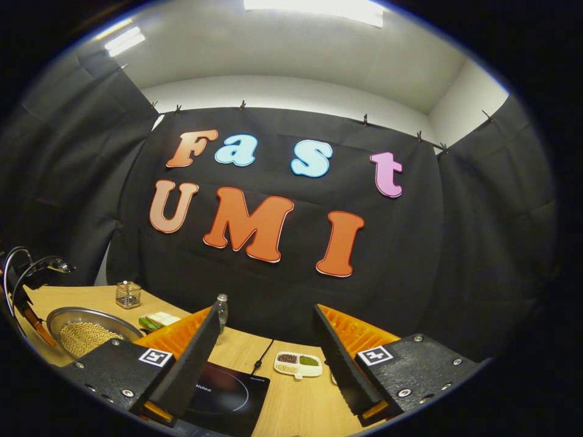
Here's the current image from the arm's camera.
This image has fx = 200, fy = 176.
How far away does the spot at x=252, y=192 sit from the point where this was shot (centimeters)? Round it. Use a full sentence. Looking through the camera, the spot at x=252, y=192 is about 81 cm away.
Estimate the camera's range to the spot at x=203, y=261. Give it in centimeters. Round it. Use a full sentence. In this image, the depth of the spot at x=203, y=261 is roughly 77 cm.
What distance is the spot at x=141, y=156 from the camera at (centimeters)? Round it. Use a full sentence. The distance from the camera to the spot at x=141, y=156 is 88 cm.
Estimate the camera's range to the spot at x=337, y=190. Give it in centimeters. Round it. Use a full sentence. From where the picture was taken, the spot at x=337, y=190 is about 80 cm away.
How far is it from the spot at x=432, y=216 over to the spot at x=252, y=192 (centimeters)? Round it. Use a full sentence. The direct distance between the spot at x=432, y=216 and the spot at x=252, y=192 works out to 87 cm.
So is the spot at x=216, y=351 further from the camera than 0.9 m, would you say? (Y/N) N.
